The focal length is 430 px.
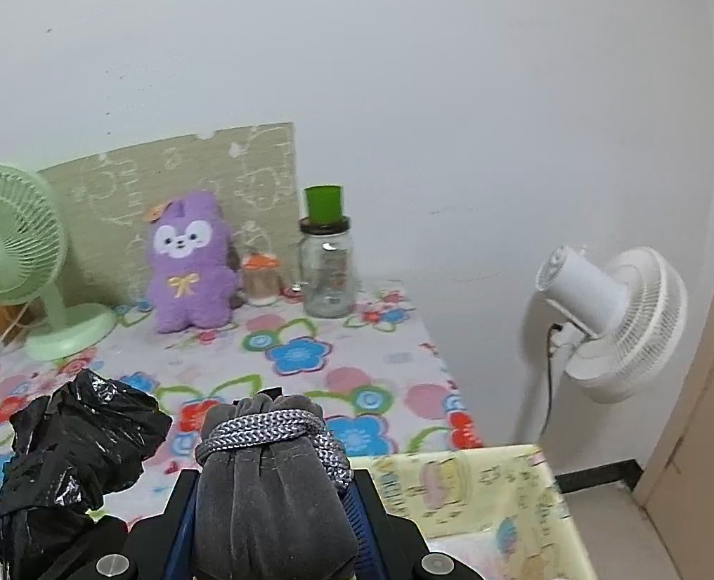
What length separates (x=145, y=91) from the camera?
586mm

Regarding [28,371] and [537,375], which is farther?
[537,375]

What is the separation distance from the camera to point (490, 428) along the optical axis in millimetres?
943

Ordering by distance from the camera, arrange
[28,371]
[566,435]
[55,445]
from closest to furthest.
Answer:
1. [55,445]
2. [28,371]
3. [566,435]

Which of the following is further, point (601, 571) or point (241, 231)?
point (601, 571)

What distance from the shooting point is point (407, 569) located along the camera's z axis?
73 mm

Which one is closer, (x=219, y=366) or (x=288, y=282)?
(x=219, y=366)

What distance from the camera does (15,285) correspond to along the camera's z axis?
1.495 feet

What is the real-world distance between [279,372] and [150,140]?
0.438m

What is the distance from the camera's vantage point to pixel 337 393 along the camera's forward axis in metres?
0.460

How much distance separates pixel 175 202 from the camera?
2.108 feet

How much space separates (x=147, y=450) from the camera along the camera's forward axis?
124 mm

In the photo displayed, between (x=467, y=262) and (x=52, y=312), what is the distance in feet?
2.359

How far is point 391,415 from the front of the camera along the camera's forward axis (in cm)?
42.8

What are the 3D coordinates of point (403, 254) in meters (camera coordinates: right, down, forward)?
(0.081, -0.064, 0.756)

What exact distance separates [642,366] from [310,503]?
65.4 cm

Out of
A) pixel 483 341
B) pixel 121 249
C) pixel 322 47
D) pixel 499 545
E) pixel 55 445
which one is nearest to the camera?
pixel 55 445

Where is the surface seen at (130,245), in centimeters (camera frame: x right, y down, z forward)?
(-38.5, -9.1, 67.6)

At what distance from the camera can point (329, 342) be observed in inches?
22.14

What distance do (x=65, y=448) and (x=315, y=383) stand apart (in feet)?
1.266

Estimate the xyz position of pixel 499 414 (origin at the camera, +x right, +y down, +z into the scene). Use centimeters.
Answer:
(33.5, 26.8, 92.8)

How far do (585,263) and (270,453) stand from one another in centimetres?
67.6

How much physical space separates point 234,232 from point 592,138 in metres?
0.693
